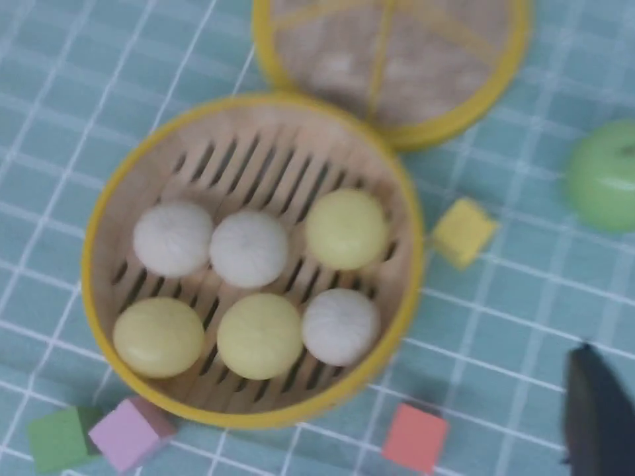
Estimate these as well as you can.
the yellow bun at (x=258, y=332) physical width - 55 millimetres
